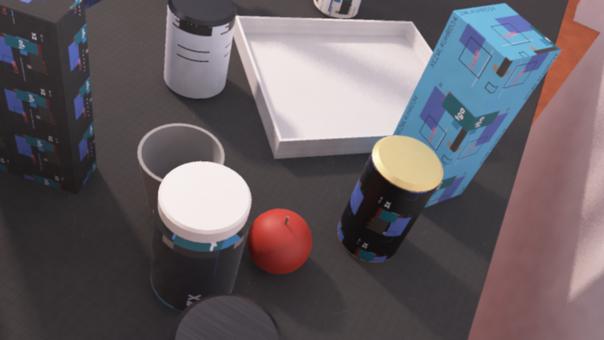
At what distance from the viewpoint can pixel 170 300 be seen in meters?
0.45

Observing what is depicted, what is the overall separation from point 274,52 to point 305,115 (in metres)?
0.12

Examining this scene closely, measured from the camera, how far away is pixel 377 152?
47.6cm

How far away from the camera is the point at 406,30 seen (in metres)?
0.83

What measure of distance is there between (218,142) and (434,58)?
22.4cm

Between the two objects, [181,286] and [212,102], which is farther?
[212,102]

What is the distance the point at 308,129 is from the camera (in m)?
0.65

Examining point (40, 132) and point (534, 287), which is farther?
point (534, 287)

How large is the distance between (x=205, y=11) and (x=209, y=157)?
17.1cm

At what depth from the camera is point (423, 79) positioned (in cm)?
54.7

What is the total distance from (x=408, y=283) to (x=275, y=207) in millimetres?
155

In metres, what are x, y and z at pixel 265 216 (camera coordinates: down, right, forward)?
(0.043, -0.033, 0.492)

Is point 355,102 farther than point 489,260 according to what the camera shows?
Yes

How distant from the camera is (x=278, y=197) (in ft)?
1.89

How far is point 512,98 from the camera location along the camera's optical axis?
1.689ft

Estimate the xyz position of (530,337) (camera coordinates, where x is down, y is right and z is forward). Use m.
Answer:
(0.230, 0.314, 0.742)

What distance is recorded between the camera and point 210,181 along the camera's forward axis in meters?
0.41

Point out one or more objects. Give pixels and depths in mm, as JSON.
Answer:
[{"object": "box", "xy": [474, 89], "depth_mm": 495}, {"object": "jar", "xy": [198, 233], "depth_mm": 379}, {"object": "tray", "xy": [329, 80], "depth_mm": 725}, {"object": "can", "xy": [198, 46], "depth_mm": 586}]
